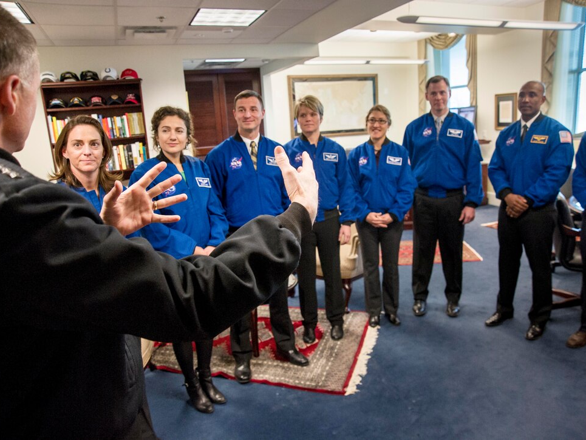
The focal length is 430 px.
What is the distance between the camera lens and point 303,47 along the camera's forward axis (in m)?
6.50

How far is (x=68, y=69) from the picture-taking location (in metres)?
5.49

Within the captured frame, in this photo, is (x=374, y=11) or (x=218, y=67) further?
(x=218, y=67)

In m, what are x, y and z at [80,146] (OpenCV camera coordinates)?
(-1.11, -0.39, 2.26)

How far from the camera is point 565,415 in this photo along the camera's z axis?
2.15 m

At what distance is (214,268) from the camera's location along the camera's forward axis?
67cm

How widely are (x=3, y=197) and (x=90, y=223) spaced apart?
0.34 ft

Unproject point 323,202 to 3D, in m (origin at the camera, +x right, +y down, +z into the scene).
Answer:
(0.22, -0.12, 3.02)

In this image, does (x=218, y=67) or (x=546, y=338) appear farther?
(x=218, y=67)

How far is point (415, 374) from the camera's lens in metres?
2.64

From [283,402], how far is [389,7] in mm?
3985

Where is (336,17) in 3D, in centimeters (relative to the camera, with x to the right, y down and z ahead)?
(50, -232, 490)

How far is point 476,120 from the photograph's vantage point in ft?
26.2

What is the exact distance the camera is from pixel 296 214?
0.81 m

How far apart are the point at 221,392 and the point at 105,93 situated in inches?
175

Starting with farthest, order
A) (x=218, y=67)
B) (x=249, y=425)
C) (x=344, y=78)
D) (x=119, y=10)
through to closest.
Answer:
(x=344, y=78) > (x=218, y=67) > (x=119, y=10) > (x=249, y=425)

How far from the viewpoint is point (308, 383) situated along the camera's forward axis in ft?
8.61

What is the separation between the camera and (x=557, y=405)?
7.33 ft

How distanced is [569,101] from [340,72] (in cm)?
469

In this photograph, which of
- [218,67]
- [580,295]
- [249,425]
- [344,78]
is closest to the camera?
[249,425]

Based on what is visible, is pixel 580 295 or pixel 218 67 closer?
pixel 580 295

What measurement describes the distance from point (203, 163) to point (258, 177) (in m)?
0.35

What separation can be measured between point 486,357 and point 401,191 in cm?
130
